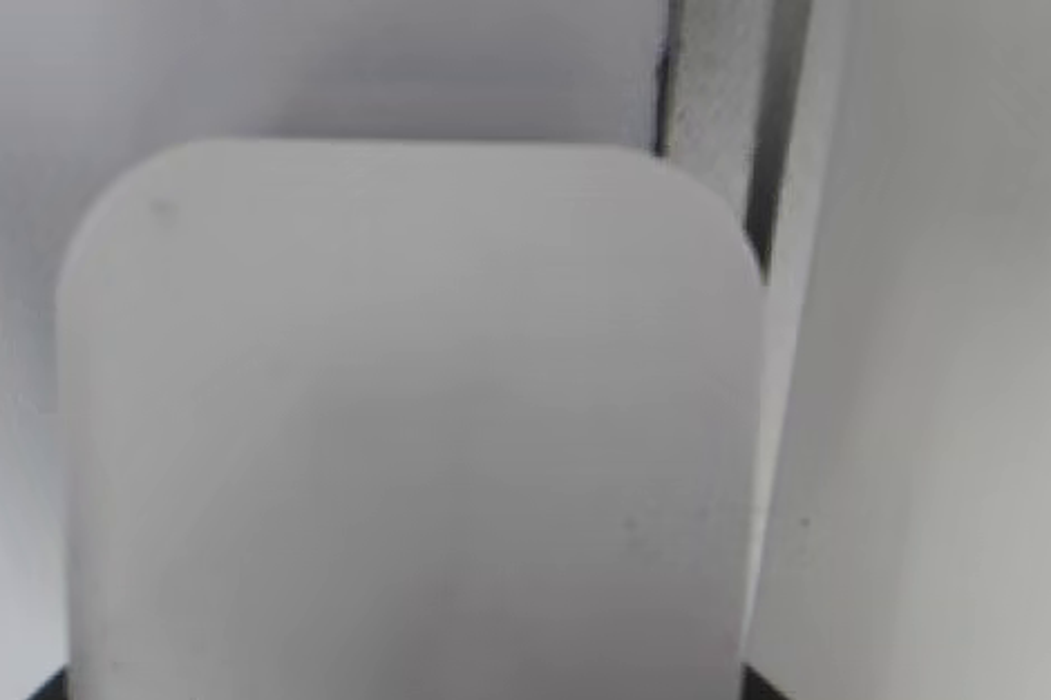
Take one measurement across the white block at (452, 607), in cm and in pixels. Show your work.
True size ≈ 6.1 cm
Edge pixels: (72, 607), (741, 607)
Apparent size = 741 - 72 = 669 px
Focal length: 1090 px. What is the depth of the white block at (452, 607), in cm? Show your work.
Depth = focal length · true size / apparent size = 1090 · 6.1 / 669 = 9.9 cm
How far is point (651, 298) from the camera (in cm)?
9.4
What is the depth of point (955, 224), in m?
0.133
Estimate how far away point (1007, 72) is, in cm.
12.6
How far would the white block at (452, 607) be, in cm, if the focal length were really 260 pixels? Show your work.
Depth = focal length · true size / apparent size = 260 · 6.1 / 669 = 2.4 cm
